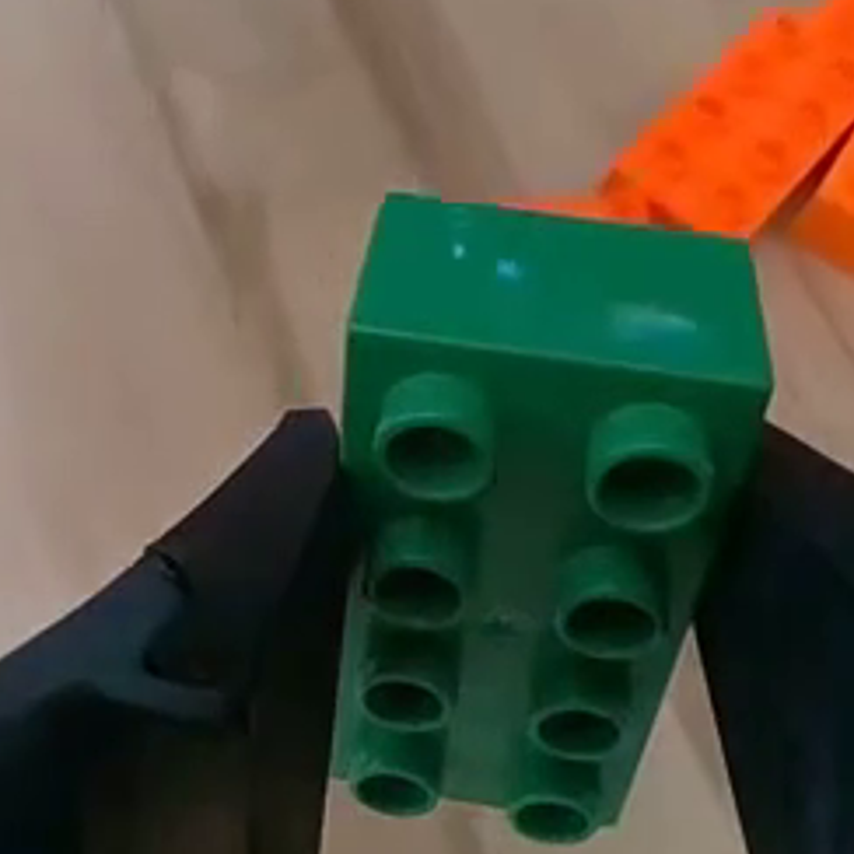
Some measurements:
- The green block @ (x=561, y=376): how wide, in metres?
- The green block @ (x=561, y=376) is roughly 0.028m across.
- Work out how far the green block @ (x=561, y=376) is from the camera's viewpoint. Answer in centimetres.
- The green block @ (x=561, y=376) has a depth from the camera of 8.4cm.
